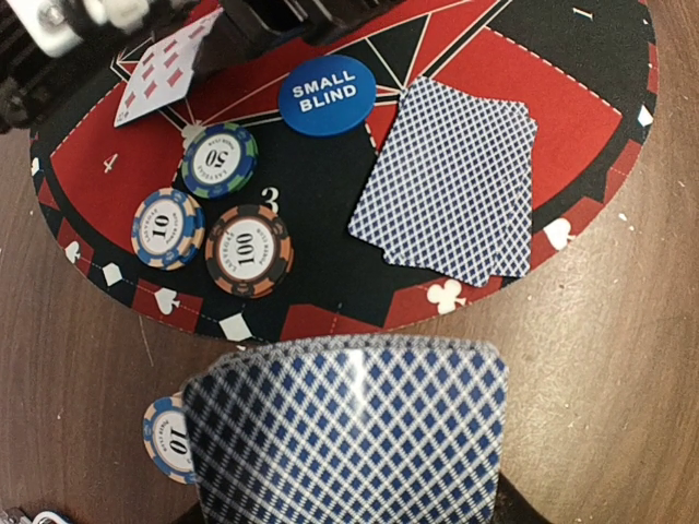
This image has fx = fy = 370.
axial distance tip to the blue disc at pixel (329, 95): 12.0 cm
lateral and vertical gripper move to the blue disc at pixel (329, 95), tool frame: Left: 1.7 cm, up: 9.7 cm
